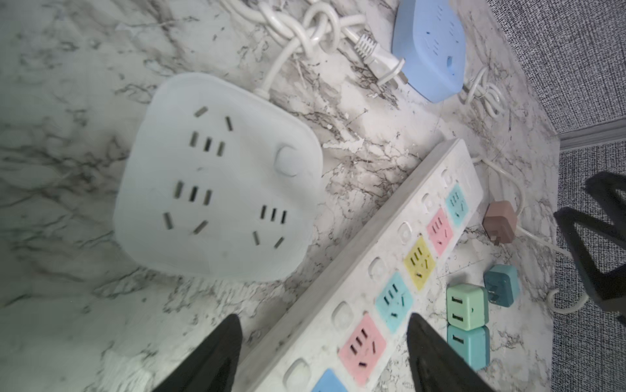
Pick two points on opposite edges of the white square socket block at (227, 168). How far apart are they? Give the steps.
Physical span ≈ 9.2 cm
Endpoints: (197, 275), (250, 93)
Apparent span = √((250 − 197)² + (275 − 93)²) = 190 px
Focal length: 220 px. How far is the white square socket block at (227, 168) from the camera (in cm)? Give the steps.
Distance from the camera = focal length × physical span / apparent span = 220 × 9.2 / 190 = 10.7 cm
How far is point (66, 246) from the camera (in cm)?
10.2
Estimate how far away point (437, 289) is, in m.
0.254
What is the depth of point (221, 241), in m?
0.109
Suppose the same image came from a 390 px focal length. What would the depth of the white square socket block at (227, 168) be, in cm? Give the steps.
Distance from the camera = focal length × physical span / apparent span = 390 × 9.2 / 190 = 18.9 cm
